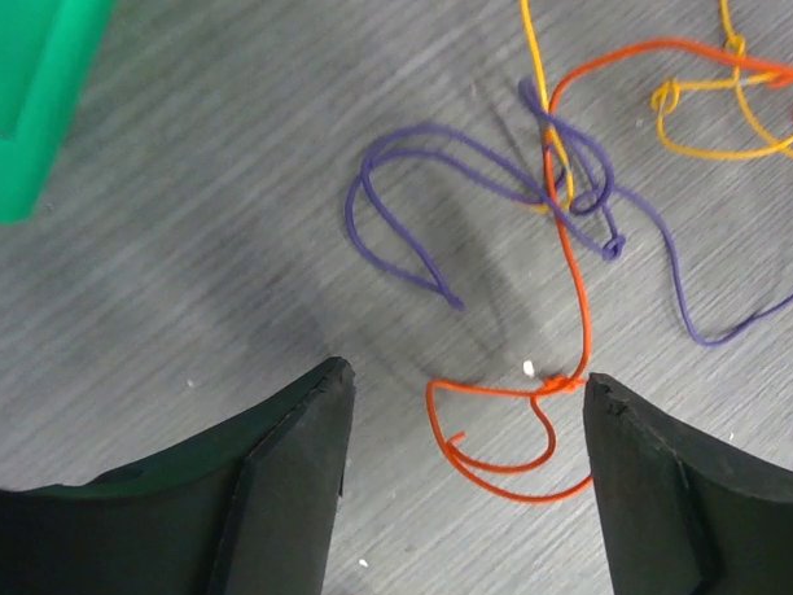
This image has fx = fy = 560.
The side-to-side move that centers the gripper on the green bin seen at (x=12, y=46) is 0.069 m to the left.
